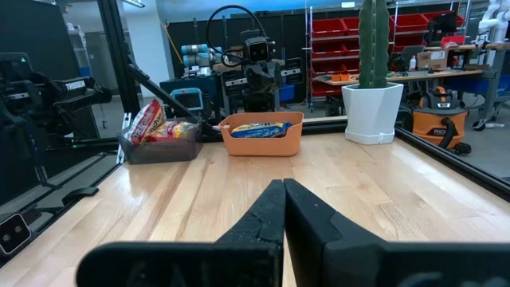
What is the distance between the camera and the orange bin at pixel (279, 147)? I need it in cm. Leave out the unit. 59.5
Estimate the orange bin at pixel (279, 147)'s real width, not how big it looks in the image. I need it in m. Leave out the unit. 0.185
